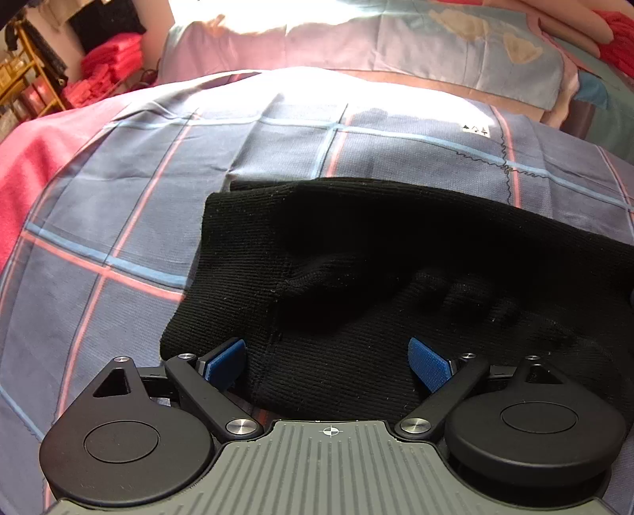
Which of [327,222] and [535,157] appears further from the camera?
[535,157]

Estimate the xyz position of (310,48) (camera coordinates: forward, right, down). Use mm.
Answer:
(549, -41, -515)

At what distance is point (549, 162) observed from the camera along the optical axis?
208mm

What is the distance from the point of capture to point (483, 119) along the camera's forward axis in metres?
0.236

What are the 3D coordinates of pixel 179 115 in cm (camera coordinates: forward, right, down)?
(26.7, -16.4, -17.1)

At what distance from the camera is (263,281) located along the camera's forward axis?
0.554 feet

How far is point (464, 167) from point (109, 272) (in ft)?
0.989

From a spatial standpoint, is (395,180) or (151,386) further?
(395,180)

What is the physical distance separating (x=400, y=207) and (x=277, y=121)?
15.2 cm

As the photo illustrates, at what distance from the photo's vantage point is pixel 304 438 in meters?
0.061

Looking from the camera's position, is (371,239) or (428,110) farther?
(428,110)

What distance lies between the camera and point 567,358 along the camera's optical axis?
5.47 inches

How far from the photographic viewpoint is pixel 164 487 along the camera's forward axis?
38mm

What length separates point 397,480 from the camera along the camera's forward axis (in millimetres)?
46

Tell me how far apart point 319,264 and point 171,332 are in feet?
0.311

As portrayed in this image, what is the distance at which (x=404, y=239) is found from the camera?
0.552 feet

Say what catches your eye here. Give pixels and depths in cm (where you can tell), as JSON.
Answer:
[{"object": "pink blanket", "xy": [28, 166]}, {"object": "blue plaid bedsheet", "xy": [130, 206], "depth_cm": 22.0}]

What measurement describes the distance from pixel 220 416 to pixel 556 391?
0.095m
